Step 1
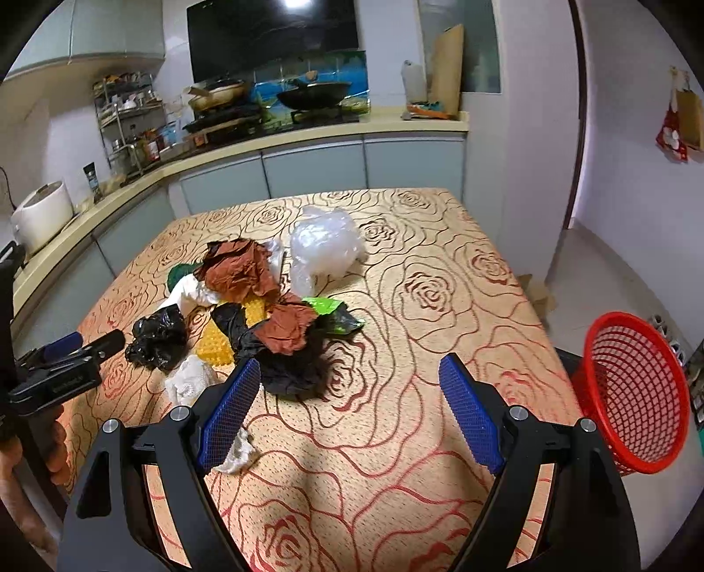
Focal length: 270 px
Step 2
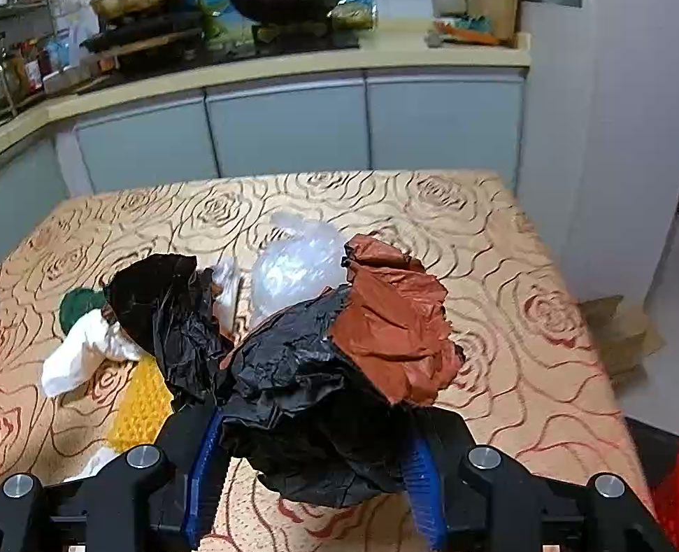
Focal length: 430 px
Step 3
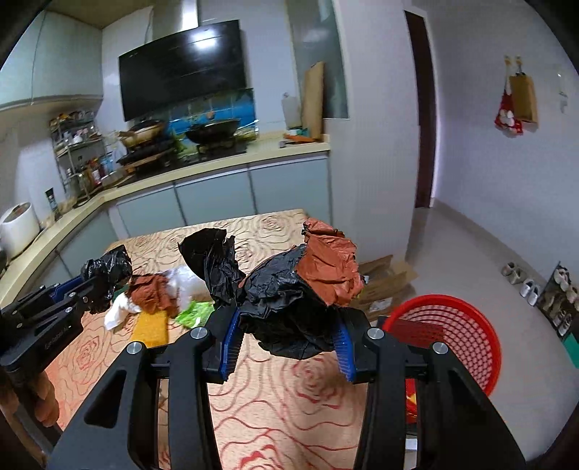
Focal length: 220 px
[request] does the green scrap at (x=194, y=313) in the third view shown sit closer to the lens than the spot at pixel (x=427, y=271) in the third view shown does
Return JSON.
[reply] {"estimate": true}
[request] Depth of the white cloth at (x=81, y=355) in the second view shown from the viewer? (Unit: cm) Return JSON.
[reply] {"estimate_cm": 26.8}
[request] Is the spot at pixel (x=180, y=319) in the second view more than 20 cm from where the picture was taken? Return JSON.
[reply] {"estimate": false}
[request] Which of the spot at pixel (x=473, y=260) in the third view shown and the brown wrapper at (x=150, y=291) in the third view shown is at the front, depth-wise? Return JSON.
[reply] {"estimate": "brown wrapper at (x=150, y=291) in the third view shown"}
